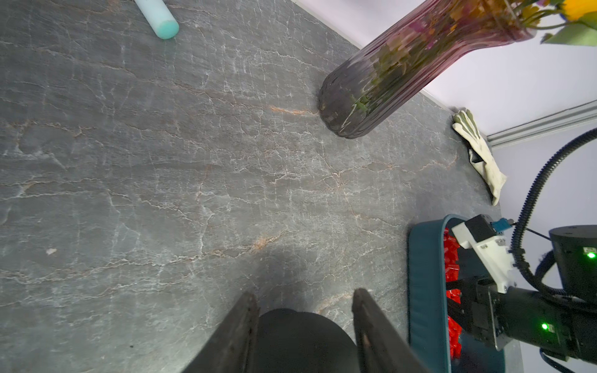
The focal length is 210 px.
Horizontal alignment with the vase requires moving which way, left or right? right
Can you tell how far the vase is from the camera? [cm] 18.9
